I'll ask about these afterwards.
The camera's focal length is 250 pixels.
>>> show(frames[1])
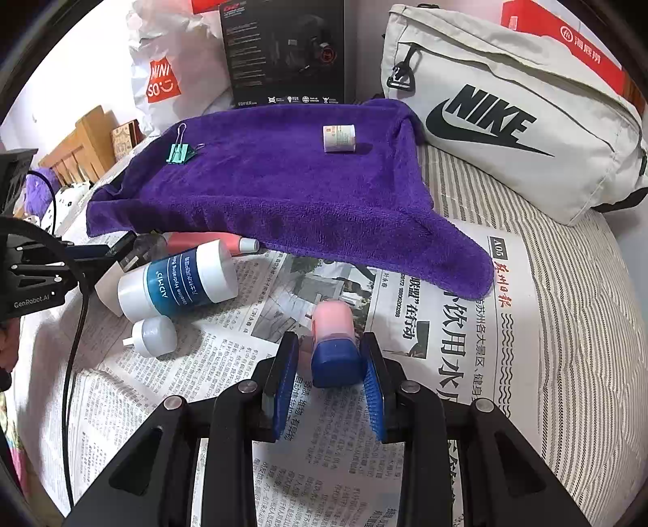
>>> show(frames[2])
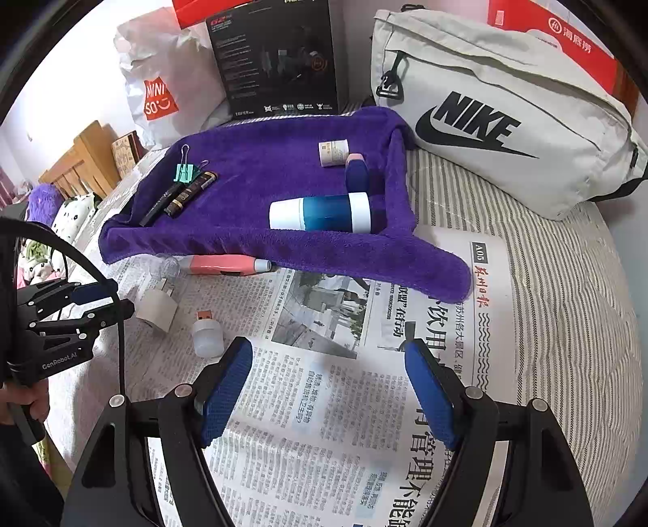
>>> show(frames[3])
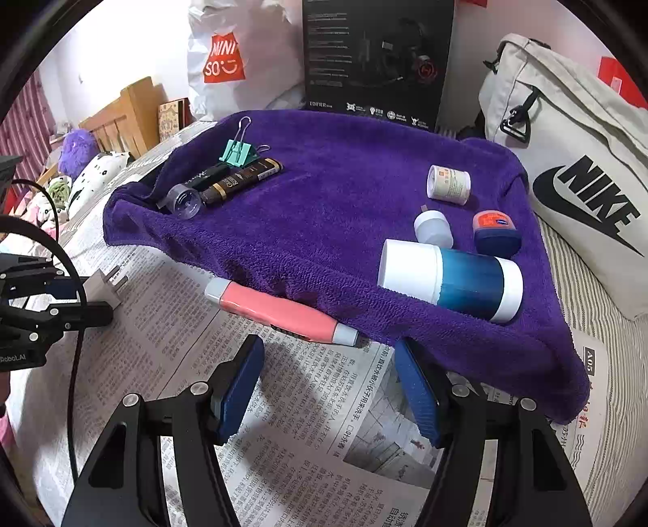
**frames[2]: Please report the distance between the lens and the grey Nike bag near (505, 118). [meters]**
0.167 m

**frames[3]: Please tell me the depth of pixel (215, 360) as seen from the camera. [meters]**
0.119 m

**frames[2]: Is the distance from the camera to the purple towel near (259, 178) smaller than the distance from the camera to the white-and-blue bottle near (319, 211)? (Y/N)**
N

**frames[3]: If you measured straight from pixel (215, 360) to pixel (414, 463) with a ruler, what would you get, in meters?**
0.114 m

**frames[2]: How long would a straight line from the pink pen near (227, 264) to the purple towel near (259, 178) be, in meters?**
0.125 m

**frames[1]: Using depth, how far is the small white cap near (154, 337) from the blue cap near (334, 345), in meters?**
0.101 m

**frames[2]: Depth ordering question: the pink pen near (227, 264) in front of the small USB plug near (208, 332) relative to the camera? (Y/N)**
N

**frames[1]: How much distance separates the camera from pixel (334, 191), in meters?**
0.197 m

